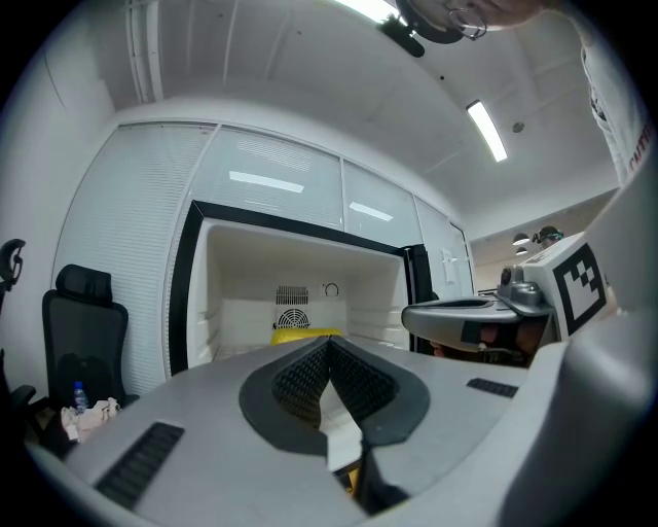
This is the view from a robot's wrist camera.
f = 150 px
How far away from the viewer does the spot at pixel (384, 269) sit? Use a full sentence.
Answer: In camera coordinates, the spot at pixel (384, 269) has a depth of 35.2 centimetres.
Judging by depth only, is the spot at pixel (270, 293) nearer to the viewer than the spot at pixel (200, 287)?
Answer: no
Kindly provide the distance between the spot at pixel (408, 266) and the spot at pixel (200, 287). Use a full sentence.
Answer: A straight line from the spot at pixel (408, 266) to the spot at pixel (200, 287) would be 36.6 centimetres long.
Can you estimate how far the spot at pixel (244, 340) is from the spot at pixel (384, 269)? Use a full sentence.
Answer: The distance from the spot at pixel (384, 269) to the spot at pixel (244, 340) is 36.2 centimetres.
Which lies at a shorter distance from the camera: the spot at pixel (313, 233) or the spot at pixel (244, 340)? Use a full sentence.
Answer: From the camera's viewpoint, the closer of the spot at pixel (313, 233) and the spot at pixel (244, 340) is the spot at pixel (313, 233).
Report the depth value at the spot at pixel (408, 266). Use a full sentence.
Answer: The depth of the spot at pixel (408, 266) is 32.0 centimetres.
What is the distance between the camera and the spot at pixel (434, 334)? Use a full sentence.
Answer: The depth at the spot at pixel (434, 334) is 11.6 centimetres.
